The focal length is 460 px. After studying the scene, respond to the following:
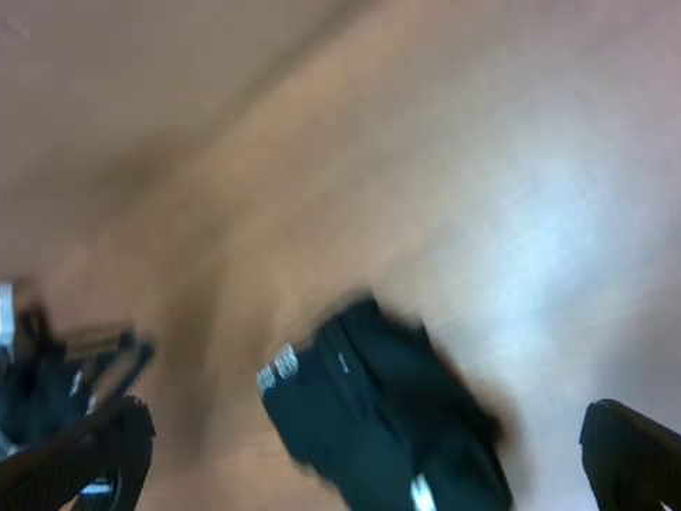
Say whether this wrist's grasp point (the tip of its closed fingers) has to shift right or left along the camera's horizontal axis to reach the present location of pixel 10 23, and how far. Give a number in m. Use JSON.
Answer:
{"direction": "left", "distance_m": 0.261}

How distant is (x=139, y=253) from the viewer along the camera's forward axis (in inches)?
26.02

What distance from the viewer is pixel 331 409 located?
422 mm

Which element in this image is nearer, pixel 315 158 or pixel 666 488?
pixel 666 488

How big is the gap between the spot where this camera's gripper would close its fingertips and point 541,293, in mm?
348

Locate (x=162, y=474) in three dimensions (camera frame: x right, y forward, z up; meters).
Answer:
(-0.234, 0.620, -0.290)

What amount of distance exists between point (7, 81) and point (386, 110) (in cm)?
34.4

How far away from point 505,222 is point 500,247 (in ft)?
0.08

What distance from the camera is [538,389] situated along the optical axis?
15.52 inches

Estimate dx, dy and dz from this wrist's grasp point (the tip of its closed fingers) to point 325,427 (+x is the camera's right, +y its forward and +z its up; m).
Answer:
(-0.018, 0.330, -0.124)

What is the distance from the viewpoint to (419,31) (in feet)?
1.52

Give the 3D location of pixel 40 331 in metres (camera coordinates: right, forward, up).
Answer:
(-0.487, 0.772, -0.123)

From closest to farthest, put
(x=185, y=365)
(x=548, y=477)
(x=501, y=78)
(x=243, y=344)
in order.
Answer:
(x=548, y=477) → (x=501, y=78) → (x=243, y=344) → (x=185, y=365)

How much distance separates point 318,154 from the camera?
0.52m

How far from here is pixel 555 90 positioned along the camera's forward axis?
397mm

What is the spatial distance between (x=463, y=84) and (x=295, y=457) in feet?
1.31

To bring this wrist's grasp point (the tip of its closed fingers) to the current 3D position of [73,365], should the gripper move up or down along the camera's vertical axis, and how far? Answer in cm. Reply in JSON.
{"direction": "down", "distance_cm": 4.6}

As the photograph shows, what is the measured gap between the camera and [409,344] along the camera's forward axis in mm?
428

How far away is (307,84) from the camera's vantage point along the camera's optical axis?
1.741 ft

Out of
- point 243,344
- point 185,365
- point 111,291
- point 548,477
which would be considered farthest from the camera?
point 111,291

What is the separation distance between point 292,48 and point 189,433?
19.25 inches

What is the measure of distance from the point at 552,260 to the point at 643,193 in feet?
0.29

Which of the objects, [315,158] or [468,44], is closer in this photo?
[468,44]

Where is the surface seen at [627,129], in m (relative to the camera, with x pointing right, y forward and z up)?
(0.240, 0.367, 0.105)

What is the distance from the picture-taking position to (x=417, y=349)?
426 mm

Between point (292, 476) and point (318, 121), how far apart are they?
0.40 meters

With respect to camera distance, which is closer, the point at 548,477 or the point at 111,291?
the point at 548,477
